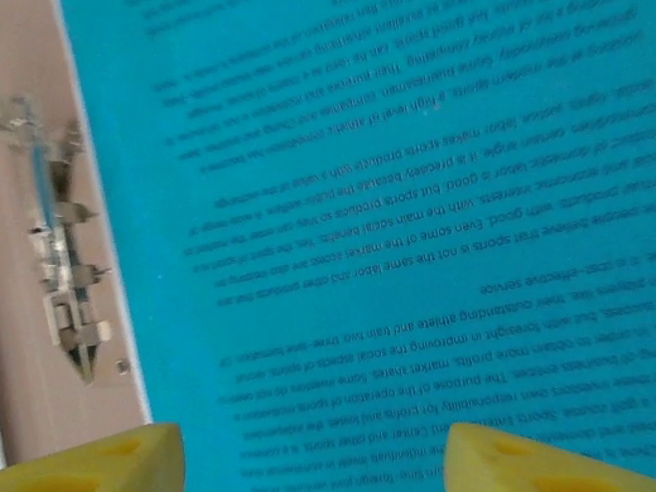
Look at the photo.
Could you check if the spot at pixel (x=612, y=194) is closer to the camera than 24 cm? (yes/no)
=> Yes.
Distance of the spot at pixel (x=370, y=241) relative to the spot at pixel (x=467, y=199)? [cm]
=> About 3.1 cm.
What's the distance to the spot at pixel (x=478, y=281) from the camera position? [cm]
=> Estimated at 14.5 cm.
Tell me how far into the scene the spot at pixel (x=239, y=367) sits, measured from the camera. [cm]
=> Close to 16.7 cm.
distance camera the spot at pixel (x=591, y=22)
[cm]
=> Roughly 13.6 cm from the viewpoint.
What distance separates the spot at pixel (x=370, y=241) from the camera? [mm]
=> Roughly 154 mm.
